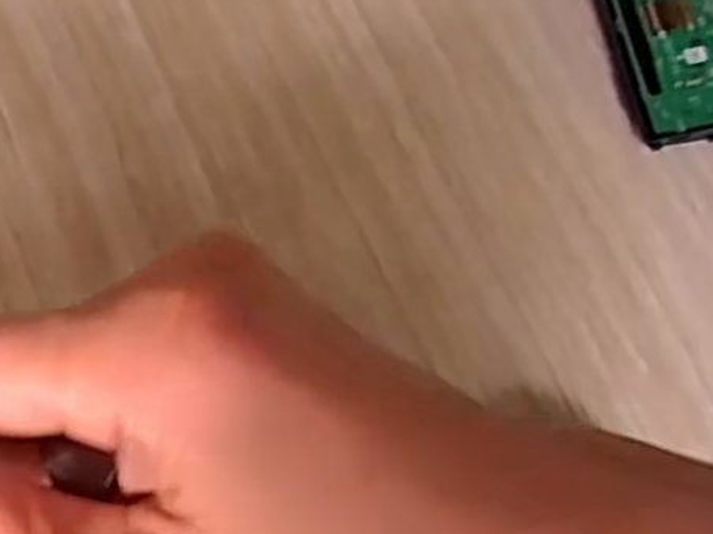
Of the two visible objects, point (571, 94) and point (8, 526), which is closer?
point (8, 526)

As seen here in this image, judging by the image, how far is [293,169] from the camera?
784 millimetres

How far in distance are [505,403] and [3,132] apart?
0.41 metres

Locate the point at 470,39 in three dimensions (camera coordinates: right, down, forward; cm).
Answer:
(8.4, -17.9, 83.9)

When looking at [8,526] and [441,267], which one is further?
[441,267]

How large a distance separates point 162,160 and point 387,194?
0.560 feet

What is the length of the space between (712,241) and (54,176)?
48.7cm

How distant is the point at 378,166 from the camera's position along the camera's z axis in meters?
0.79

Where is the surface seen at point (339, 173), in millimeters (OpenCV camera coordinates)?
(-16, -71, 787)

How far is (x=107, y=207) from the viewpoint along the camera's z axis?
2.424ft

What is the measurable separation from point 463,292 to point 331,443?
23.87 inches

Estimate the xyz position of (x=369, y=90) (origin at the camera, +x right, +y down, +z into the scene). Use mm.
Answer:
(6, -138, 813)

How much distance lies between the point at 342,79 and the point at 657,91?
0.23 metres

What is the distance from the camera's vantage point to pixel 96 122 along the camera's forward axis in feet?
2.49

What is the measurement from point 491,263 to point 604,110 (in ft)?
0.51

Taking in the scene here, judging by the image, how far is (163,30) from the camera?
0.79m

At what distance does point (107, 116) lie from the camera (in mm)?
763

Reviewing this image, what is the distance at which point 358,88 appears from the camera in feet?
2.67

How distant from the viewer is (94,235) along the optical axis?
73.2cm

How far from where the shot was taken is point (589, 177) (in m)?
0.82
